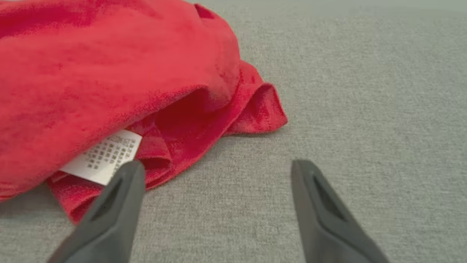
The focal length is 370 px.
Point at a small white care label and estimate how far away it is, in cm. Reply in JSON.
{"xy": [94, 166], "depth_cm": 16.2}
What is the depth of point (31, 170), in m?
0.152
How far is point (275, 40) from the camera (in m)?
0.294
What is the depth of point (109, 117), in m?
0.156
